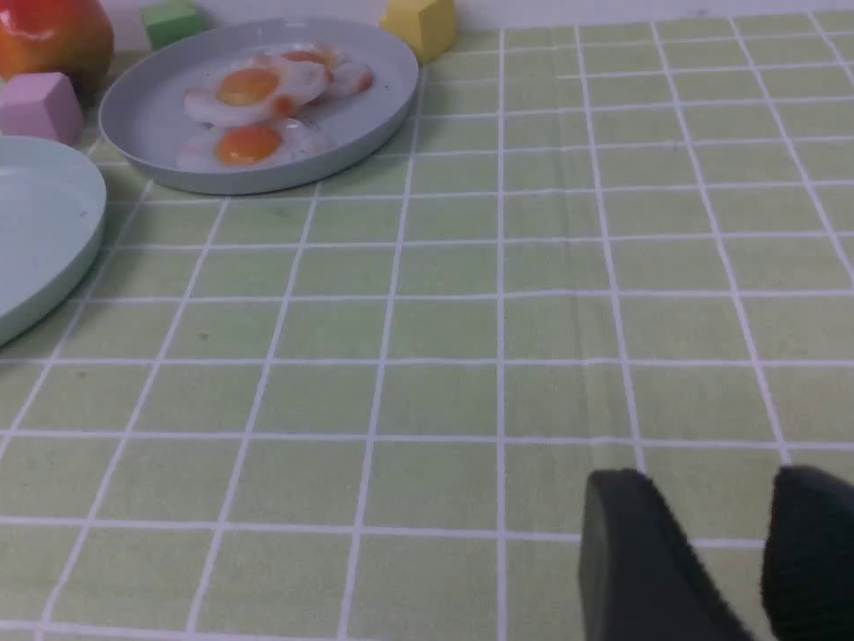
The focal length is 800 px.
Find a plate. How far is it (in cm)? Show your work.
Location: (147, 125)
Edge pixels: (100, 128), (417, 86)
Span in pixels = sqrt((417 - 100)**2 + (128 - 86)**2) = 320 px
Actual span ~ 18.4 cm
Depth = focal length * actual span / span in pixels = 800 * 18.4 / 320 = 46.0 cm
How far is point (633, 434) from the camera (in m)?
0.289
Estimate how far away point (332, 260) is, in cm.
38.0
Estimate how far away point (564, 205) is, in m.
0.392
